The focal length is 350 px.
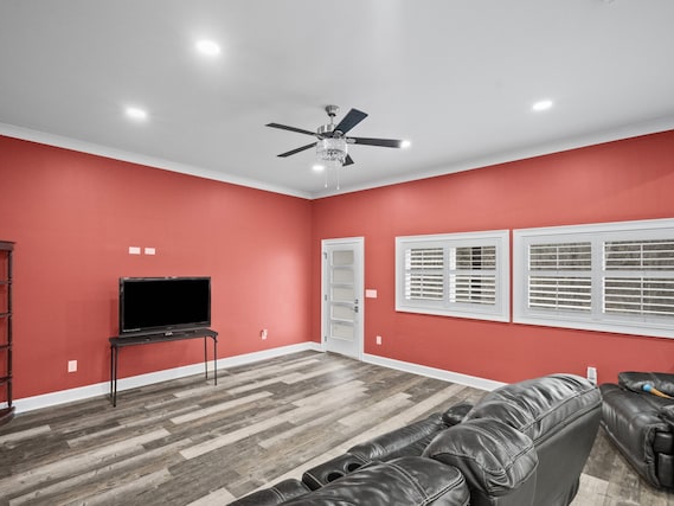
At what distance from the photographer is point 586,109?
3.19 meters

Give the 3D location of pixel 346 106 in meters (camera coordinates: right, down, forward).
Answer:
(0.08, -1.31, 3.12)

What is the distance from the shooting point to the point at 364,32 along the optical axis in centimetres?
219

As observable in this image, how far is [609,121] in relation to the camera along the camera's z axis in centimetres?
343

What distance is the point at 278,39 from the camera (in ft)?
7.36

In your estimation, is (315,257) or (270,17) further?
(315,257)

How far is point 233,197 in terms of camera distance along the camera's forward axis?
5506 mm

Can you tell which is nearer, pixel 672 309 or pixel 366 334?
pixel 672 309

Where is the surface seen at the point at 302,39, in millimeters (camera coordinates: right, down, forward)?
(-221, -1366, 2248)

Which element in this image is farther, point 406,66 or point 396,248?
point 396,248

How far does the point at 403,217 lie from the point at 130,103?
147 inches

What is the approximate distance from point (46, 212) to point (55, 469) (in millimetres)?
2625

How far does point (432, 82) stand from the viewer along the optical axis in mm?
2762

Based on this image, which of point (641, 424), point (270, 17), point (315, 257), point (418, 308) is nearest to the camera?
point (270, 17)

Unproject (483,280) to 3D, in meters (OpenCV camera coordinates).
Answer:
(1.90, 0.35, 4.55)

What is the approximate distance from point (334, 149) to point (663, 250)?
3271mm

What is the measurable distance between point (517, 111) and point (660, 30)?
1.15 metres

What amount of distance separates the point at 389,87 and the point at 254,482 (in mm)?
3156

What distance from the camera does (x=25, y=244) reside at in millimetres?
3694

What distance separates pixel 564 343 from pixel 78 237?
222 inches

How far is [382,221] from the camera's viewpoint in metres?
5.67

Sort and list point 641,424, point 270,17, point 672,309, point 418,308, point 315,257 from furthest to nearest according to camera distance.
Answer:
point 315,257, point 418,308, point 672,309, point 641,424, point 270,17

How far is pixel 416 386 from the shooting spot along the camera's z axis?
4.55 m
